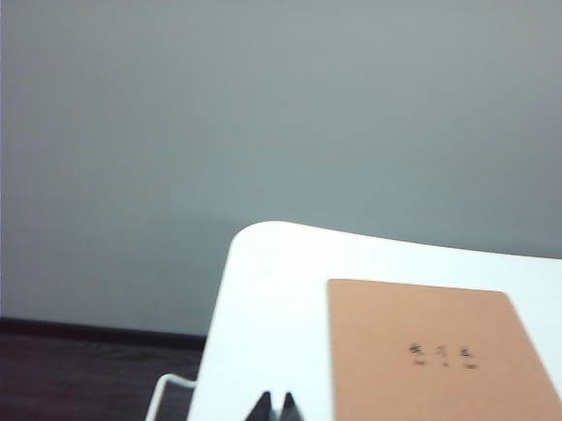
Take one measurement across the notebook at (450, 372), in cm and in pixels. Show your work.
Physical size ≈ 17.7 cm
Endpoints: (332, 372), (545, 372)
Size in pixels = 545 - 332 = 213 px
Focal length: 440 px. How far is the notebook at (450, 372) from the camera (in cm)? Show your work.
Depth = focal length * physical size / size in pixels = 440 * 17.7 / 213 = 36.6 cm
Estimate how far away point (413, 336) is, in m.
0.378
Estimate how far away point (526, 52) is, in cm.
70.0
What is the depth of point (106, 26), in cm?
69.1
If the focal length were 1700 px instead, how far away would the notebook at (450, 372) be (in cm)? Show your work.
Depth = focal length * physical size / size in pixels = 1700 * 17.7 / 213 = 141.3 cm
